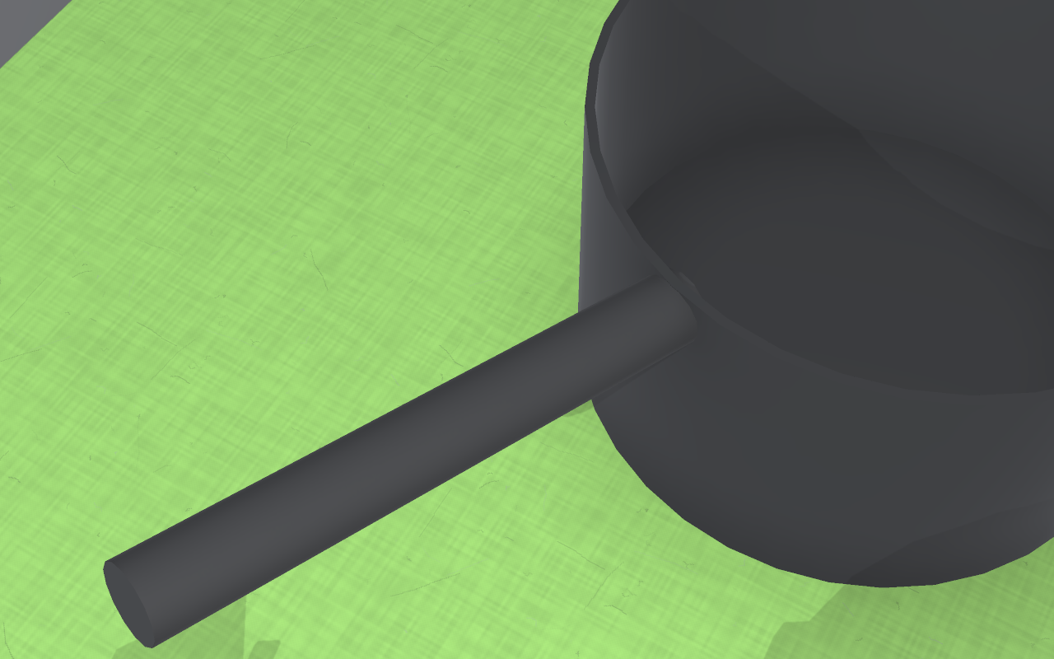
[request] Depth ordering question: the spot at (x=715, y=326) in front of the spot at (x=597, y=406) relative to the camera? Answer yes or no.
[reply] yes
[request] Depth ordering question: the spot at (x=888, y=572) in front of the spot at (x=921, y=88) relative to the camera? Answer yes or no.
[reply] yes
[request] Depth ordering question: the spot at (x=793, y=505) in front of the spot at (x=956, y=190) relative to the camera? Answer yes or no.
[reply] yes
